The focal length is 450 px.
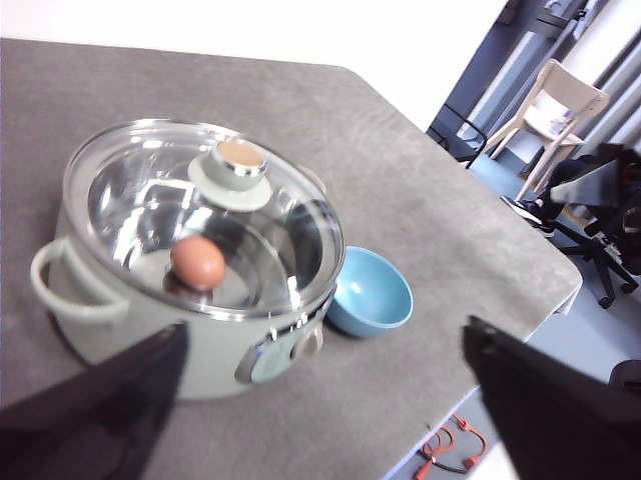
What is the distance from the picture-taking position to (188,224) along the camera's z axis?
471 mm

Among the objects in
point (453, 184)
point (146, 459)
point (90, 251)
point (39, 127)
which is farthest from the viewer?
point (453, 184)

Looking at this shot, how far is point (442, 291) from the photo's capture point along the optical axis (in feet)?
2.22

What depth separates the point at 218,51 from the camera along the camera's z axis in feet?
3.07

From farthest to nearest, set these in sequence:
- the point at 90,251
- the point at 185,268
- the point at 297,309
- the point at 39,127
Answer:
1. the point at 39,127
2. the point at 185,268
3. the point at 297,309
4. the point at 90,251

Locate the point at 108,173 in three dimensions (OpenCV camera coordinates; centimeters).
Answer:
(-18.8, -5.8, 39.1)

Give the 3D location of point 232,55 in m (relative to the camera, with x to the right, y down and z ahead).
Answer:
(-0.201, -0.392, 0.963)

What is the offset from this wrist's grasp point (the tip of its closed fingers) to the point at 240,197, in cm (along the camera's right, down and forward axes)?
(-6.9, -6.1, 22.9)

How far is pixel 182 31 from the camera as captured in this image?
85.5 cm

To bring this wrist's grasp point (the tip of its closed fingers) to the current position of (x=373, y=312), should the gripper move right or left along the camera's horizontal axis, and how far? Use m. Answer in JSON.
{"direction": "right", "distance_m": 0.055}

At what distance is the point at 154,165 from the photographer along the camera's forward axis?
1.422ft

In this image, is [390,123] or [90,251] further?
[390,123]

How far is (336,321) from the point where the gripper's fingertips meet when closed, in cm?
38.6

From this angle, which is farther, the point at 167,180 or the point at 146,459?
the point at 167,180

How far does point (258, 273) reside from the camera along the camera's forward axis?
1.594 ft

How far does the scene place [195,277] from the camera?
0.41 metres

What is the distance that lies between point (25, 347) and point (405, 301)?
1.237 ft

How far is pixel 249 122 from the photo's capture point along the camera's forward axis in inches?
31.04

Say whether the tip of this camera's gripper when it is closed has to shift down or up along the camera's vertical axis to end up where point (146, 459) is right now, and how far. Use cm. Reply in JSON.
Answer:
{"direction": "down", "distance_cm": 2.5}

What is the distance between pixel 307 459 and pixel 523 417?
353 millimetres

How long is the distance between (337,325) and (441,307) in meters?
0.20

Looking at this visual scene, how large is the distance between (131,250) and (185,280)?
0.06 meters

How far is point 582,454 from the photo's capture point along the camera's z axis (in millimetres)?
84

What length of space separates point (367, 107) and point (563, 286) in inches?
22.30

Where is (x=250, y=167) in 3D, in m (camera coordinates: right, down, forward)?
(-0.060, -0.057, 0.355)

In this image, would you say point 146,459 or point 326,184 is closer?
point 146,459

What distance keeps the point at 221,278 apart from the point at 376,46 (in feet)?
3.36
